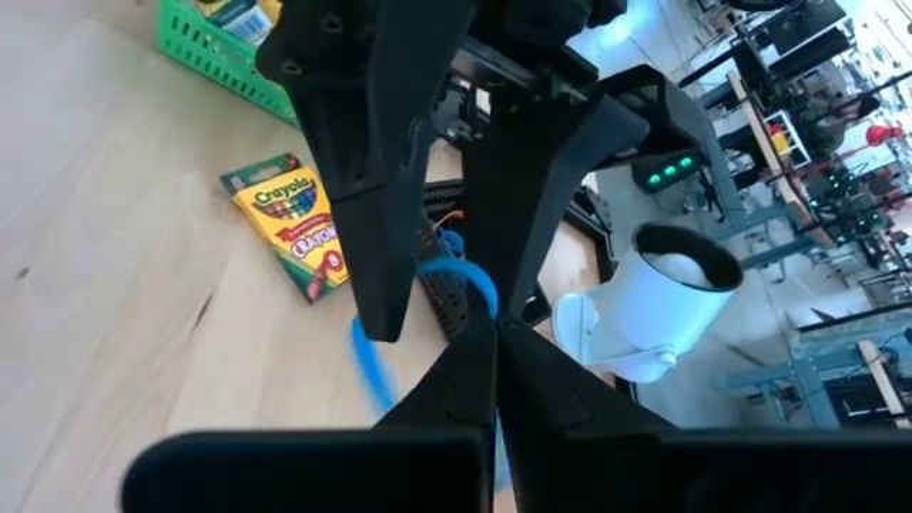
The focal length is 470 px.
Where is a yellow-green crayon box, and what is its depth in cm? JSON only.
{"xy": [274, 187], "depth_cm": 35.4}
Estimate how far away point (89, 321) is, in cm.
25.3
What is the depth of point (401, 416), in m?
0.061
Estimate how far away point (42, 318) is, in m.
0.240
